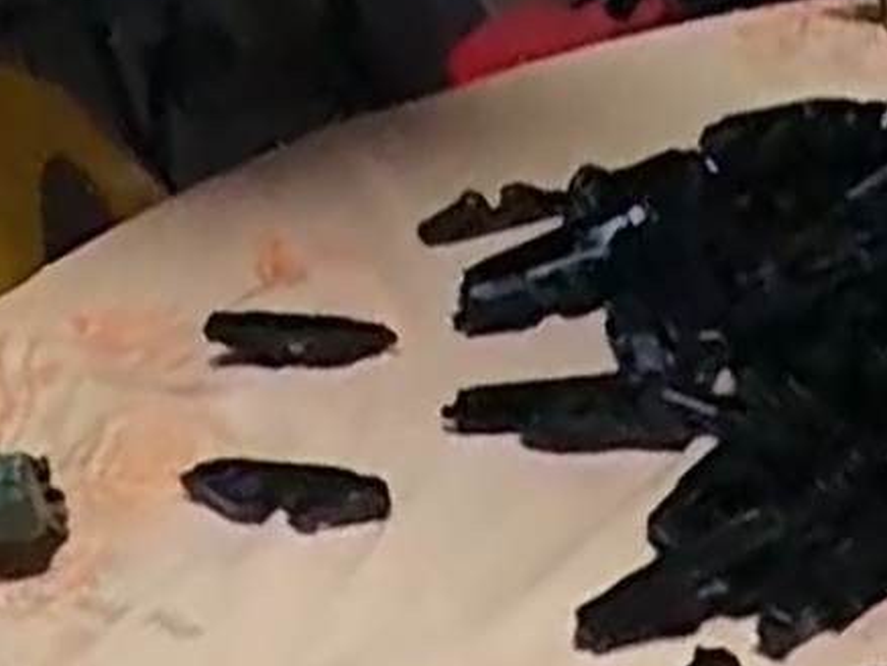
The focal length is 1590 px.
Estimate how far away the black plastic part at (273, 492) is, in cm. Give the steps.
Opposite edges: (181, 485), (390, 504)
Actual size ≈ 7.7 cm
Apparent size = √((390 − 181)² + (504 − 485)²) = 210 px
Depth = focal length × actual size ÷ apparent size = 1590 × 7.7 ÷ 210 = 58.3 cm
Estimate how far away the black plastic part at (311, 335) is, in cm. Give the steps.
Opposite edges: (203, 329), (396, 342)
Actual size ≈ 8.8 cm
Apparent size = √((396 − 203)² + (342 − 329)²) = 193 px
Depth = focal length × actual size ÷ apparent size = 1590 × 8.8 ÷ 193 = 72.5 cm
